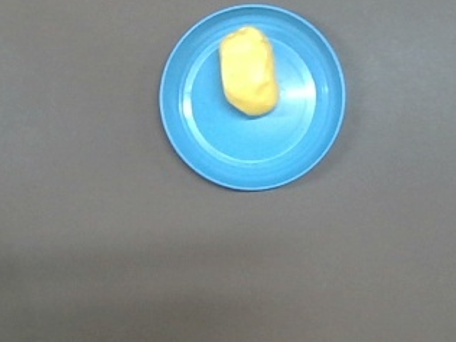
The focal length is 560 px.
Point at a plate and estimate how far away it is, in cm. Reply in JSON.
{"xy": [243, 152], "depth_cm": 60.9}
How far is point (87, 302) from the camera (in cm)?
63.8
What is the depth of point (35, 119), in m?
0.641
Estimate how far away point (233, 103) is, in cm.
58.1
